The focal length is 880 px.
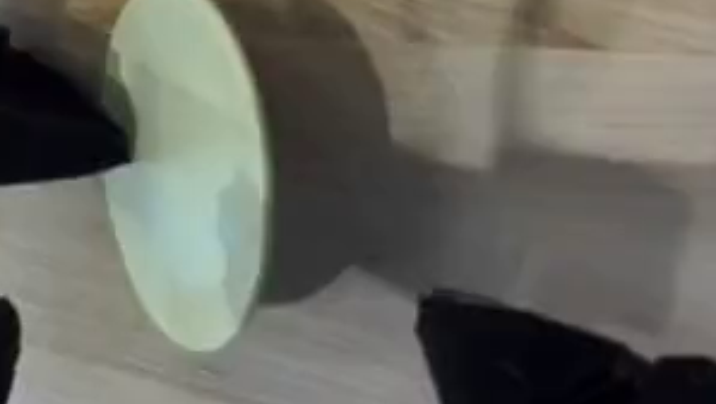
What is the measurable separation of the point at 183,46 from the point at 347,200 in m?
0.07

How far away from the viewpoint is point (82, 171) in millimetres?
284

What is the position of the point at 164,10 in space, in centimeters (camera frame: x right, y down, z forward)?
(-5.8, -5.8, 26.1)

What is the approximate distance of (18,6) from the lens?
31.7cm

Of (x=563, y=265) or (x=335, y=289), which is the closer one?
(x=563, y=265)

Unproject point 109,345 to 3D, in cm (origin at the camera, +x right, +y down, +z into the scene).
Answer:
(-9.9, 5.7, 34.1)

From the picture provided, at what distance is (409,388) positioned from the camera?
0.28 meters

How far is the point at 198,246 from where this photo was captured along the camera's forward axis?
0.27m

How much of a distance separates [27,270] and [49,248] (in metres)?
0.02

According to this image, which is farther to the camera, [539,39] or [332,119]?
[332,119]

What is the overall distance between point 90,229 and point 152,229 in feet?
0.16

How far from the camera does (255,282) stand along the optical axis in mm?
233

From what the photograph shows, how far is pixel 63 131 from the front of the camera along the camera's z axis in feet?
0.90

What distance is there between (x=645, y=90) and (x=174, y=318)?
15.3 cm

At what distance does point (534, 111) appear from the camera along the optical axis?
0.815ft

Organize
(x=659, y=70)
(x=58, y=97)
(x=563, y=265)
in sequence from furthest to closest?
(x=58, y=97), (x=563, y=265), (x=659, y=70)

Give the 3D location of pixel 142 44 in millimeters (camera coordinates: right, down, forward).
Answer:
(-69, -51, 280)

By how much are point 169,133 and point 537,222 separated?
0.375 ft

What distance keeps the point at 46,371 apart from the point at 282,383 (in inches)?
4.71

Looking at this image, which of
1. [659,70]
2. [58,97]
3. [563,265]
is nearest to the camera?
[659,70]

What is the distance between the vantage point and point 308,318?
0.29m

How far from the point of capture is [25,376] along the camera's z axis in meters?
0.37

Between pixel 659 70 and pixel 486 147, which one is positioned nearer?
pixel 659 70
